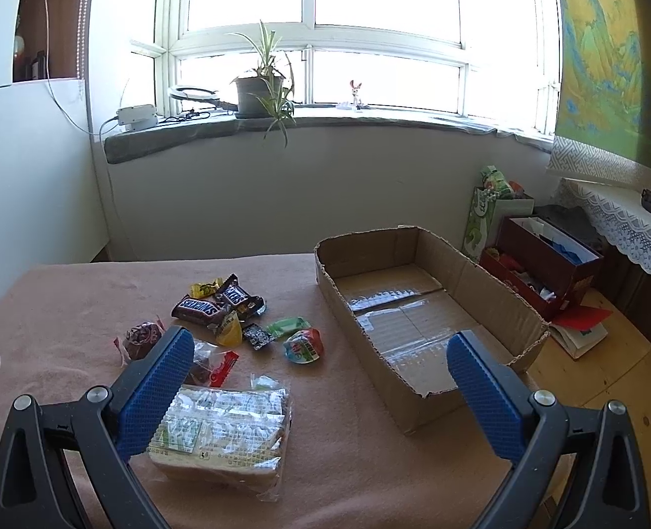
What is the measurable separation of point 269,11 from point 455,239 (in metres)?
1.376

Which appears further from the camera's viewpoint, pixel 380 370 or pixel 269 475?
pixel 380 370

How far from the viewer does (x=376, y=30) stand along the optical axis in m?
1.209

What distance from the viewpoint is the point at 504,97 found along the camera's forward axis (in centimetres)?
146.0

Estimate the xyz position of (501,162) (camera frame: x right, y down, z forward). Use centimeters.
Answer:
(59.1, -32.8, 86.1)

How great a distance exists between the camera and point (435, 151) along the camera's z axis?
0.823 meters

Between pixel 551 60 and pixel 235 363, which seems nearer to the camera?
pixel 235 363

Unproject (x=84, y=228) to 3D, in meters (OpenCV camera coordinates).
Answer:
(-0.680, -0.088, 0.669)

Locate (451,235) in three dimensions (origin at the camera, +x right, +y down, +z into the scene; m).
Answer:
(0.426, -0.093, 0.980)

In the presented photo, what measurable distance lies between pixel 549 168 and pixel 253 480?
3.981ft

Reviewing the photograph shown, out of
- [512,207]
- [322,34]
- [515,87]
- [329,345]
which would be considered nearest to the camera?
[329,345]

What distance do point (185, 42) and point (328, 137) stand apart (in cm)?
107.0

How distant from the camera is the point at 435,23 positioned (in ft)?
4.046

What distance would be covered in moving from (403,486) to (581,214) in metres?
1.158

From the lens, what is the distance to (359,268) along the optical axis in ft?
1.425

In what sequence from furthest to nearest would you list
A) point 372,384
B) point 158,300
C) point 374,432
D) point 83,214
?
point 83,214 > point 158,300 > point 372,384 > point 374,432

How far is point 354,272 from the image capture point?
0.433 meters

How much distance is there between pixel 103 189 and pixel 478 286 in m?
0.960

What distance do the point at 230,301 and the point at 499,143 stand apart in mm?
932

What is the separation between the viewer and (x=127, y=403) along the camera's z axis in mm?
62

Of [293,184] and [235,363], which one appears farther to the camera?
[293,184]

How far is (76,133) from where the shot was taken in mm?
576

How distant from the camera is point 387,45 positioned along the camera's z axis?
124.5 cm
